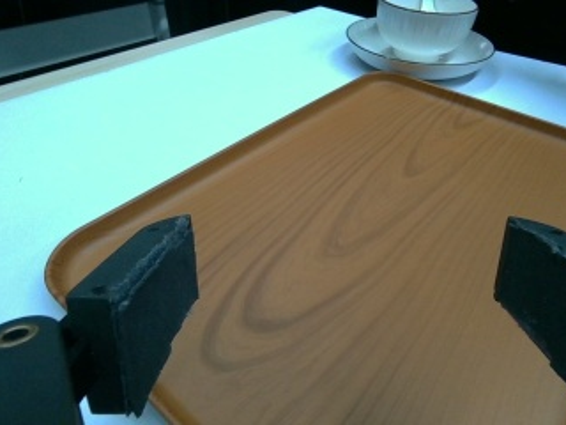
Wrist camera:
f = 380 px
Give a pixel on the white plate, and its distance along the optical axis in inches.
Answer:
(469, 59), 17 inches
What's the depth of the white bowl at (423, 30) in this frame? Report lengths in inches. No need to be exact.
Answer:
16 inches
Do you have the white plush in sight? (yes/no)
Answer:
no
